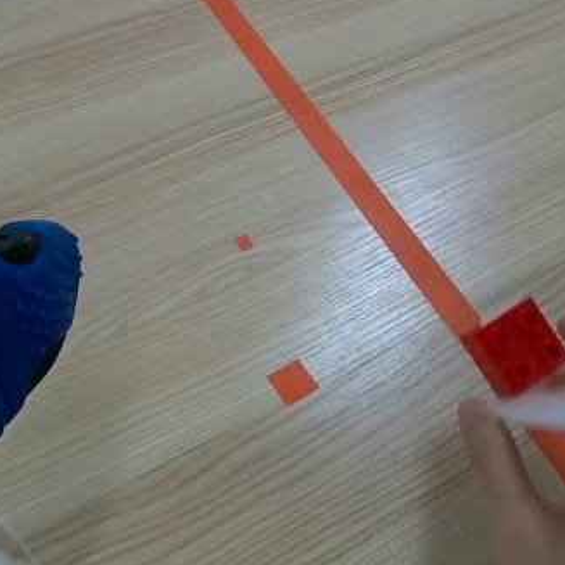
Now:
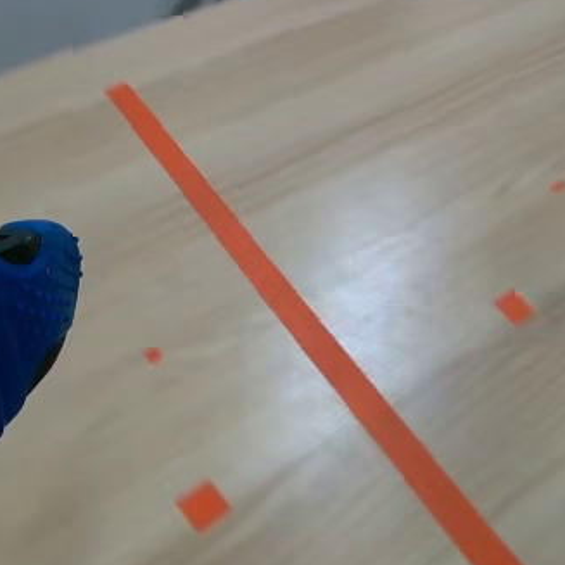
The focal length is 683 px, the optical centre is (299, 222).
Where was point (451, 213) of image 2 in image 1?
[538, 129]
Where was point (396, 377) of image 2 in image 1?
[478, 281]
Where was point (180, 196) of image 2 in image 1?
[269, 94]
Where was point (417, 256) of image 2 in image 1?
[502, 169]
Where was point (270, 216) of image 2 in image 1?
[358, 120]
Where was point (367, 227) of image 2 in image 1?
[453, 137]
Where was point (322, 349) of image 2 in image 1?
[406, 249]
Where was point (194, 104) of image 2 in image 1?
[283, 6]
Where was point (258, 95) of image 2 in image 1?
[347, 1]
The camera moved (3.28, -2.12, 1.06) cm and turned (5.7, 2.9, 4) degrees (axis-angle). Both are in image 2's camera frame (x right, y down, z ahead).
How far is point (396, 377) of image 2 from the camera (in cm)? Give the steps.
Match in image 1: (478, 281)
Lens distortion: small
With the camera's turn undone = (478, 281) rotated by (-5.7, -2.9, -4) degrees = (450, 338)
Disparity in x = 450 - 396 = 54 px
Pixels from centre = 450 - 299 = 151 px
Depth = (focal length · move right - pixels from centre · move ahead) / disparity = (683 · 3.28 - 151 · 1.06) / 54 = (2240.24 - 160.06) / 54 = 2080.18 / 54 = 38.5 cm
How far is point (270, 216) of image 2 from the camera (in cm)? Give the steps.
Match in image 1: (358, 120)
Lens distortion: small
With the camera's turn undone = (358, 120) rotated by (-5.7, -2.9, -4) degrees = (318, 186)
Disparity in x = 318 - 270 = 48 px
Pixels from centre = 318 - 299 = 19 px
Depth = (focal length · move right - pixels from centre · move ahead) / disparity = (683 · 3.28 - 19 · 1.06) / 48 = (2240.24 - 20.14) / 48 = 2220.1 / 48 = 46.3 cm
